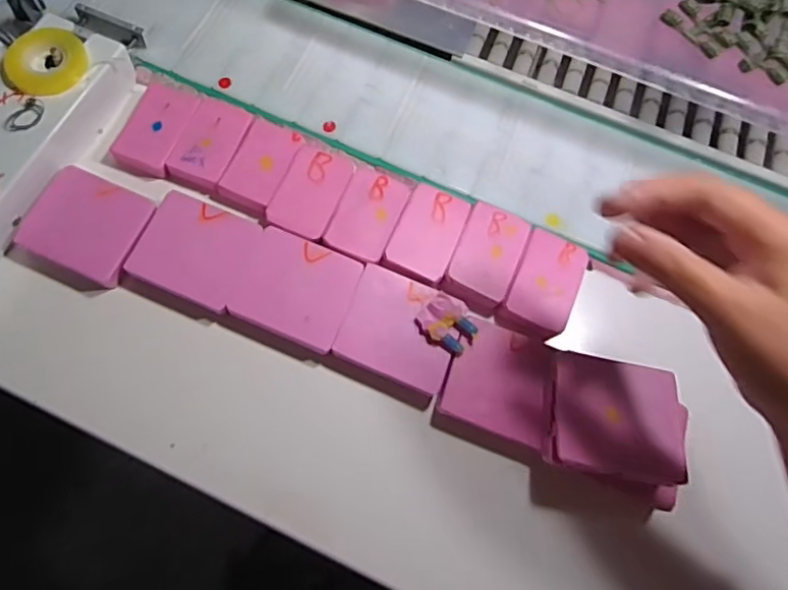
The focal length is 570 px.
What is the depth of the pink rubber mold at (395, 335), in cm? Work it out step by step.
Edge pixels: (344, 317), (450, 364)
Real size ~ 8.0 cm
Size in pixels = sqrt((450 - 344)**2 + (364 - 317)**2) = 116 px
Distance from the camera = focal length * real size / size in pixels = 570 * 8.0 / 116 = 39.3 cm
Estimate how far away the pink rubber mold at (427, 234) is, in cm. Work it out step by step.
Edge pixels: (444, 191), (408, 276)
Real size ~ 6.9 cm
Size in pixels = sqrt((444 - 408)**2 + (276 - 191)**2) = 92 px
Distance from the camera = focal length * real size / size in pixels = 570 * 6.9 / 92 = 42.8 cm
